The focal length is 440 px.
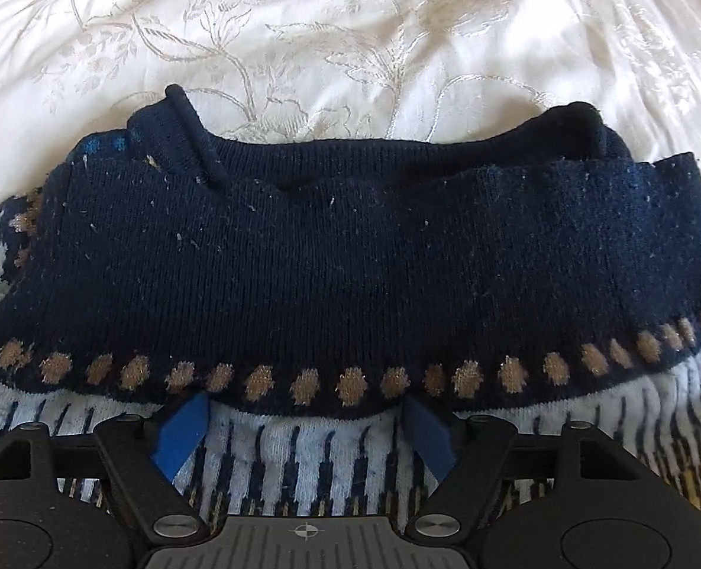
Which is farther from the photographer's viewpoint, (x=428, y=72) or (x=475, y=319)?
(x=428, y=72)

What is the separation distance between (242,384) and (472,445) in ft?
0.236

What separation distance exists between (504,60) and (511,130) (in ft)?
0.144

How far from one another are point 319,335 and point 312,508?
2.13 inches

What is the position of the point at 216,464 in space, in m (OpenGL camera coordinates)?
(-0.041, -0.056, -0.123)

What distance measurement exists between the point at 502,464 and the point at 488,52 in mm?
180

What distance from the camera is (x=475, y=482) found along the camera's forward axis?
0.072 metres

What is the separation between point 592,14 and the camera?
0.206 meters

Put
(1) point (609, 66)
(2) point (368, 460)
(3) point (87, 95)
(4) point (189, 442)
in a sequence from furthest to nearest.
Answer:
1. (1) point (609, 66)
2. (3) point (87, 95)
3. (2) point (368, 460)
4. (4) point (189, 442)

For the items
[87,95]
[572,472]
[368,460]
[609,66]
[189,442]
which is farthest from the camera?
[609,66]

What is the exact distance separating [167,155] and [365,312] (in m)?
0.086

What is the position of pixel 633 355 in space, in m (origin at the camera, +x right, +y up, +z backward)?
(0.103, -0.024, -0.133)

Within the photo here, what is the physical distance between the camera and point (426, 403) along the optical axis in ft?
0.389

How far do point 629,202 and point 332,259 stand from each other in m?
0.116

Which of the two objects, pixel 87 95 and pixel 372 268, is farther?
pixel 87 95

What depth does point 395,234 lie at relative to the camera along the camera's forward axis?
14.4 centimetres

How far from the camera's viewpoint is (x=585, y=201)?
0.142 meters

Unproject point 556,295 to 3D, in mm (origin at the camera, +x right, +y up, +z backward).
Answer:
(68, -3, -134)

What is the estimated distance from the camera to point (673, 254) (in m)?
0.142

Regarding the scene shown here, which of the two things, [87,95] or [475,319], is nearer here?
[475,319]

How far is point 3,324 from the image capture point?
0.120m

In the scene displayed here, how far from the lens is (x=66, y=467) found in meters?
0.074

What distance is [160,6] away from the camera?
0.186 metres
